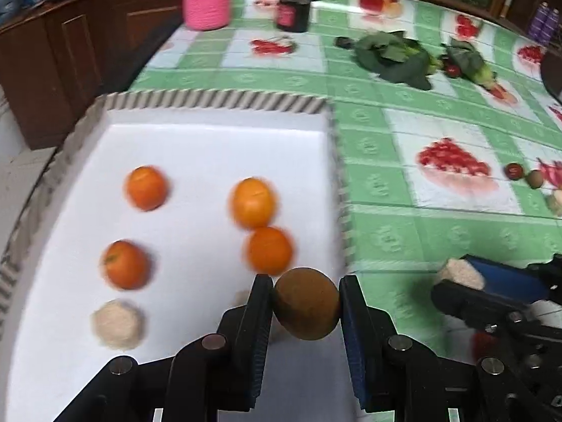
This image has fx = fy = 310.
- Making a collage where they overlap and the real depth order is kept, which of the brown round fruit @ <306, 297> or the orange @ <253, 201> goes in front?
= the brown round fruit
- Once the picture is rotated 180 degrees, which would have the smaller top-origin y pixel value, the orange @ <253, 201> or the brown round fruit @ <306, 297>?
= the brown round fruit
